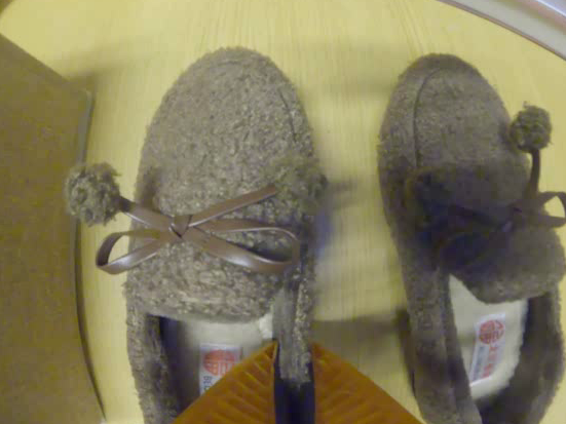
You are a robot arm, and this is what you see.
11cm — is the point at <324, 23> closer than that to the camera?
Options: Yes | No
Answer: No
Work out how far the point at <20, 195> is from the yellow table at <354, 23>.
Options: 14.3cm | 8.3cm | 4.8cm | 24.8cm
Answer: 24.8cm
So how far away from us is the yellow table at <354, 23> in this picture?
Options: 10.2cm | 20.7cm
Answer: 20.7cm
What's the depth to the point at <309, 17>?
Options: 2.2cm | 4.6cm | 20.6cm | 9.7cm
Answer: 20.6cm
For this image, determine the depth of the point at <53, 353>.
Options: 14.3cm | 7.2cm | 3.6cm
Answer: 14.3cm
How far is the point at <461, 33> from where the picture was taken?
Options: 220.4cm | 20.9cm | 45.8cm | 100.5cm
Answer: 20.9cm
